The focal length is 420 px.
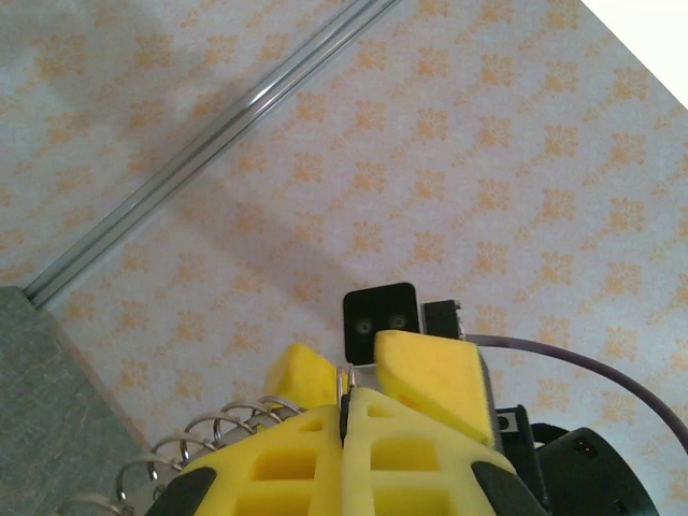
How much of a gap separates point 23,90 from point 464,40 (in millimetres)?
572

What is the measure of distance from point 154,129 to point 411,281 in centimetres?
42.0

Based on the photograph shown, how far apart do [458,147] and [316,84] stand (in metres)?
0.241

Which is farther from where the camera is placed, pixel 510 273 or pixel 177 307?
pixel 177 307

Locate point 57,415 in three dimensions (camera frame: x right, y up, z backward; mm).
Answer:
(-369, -205, -549)

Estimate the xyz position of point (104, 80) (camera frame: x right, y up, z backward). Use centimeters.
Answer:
(-24.4, 18.7, -43.7)

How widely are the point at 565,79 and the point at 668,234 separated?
10.65 inches

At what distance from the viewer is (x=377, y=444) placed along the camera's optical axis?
0.070 m

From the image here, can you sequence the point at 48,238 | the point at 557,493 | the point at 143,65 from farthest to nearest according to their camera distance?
the point at 48,238 → the point at 143,65 → the point at 557,493

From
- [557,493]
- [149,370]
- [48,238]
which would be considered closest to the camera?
[557,493]

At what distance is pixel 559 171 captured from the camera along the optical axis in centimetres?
62.2

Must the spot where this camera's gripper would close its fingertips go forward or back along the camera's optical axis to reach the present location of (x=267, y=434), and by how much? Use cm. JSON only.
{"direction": "back", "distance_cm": 2.0}

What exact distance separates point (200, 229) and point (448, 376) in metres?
0.616

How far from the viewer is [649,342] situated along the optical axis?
61.0 cm

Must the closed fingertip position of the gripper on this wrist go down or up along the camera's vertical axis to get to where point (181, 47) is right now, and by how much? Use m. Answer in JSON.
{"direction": "up", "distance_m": 0.272}

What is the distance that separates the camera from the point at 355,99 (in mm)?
654

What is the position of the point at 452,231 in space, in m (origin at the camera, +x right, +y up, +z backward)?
(0.171, 0.041, -0.639)

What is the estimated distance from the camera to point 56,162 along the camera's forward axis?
19.22 inches

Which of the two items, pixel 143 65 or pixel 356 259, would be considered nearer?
pixel 143 65

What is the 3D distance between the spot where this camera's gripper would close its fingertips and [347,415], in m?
0.014

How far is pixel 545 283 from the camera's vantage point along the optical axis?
625mm

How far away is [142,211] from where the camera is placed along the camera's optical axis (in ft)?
2.167

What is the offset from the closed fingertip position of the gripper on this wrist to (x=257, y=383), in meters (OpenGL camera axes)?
(-0.129, -0.161, -0.571)

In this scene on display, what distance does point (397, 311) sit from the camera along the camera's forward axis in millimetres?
219

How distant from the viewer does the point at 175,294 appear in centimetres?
67.8

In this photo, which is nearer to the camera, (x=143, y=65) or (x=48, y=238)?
(x=143, y=65)

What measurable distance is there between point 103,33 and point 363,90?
14.58 inches
